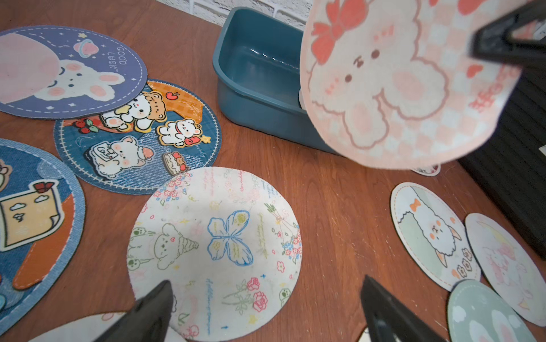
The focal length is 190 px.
**Question:** In this picture, how far from the camera is the surface at (69, 36)?
A: 469 mm B: 276 mm
**Answer:** B

**Question:** From where this photo was taken, how far away is the surface at (77, 304)?
A: 313 mm B: 149 mm C: 454 mm D: 216 mm
**Answer:** B

**Question:** Could you work out the distance between the surface at (77, 304) and the surface at (67, 312), in mm? No need to be exact.
**Answer:** 6 mm

**Question:** Which sits in front relative to the camera, the surface at (274, 225) or the surface at (206, 127)?
A: the surface at (274, 225) B: the surface at (206, 127)
**Answer:** A

**Question:** From where the camera sits, does the surface at (384, 48) lie nearer than the surface at (400, 254)?
A: Yes B: No
**Answer:** A

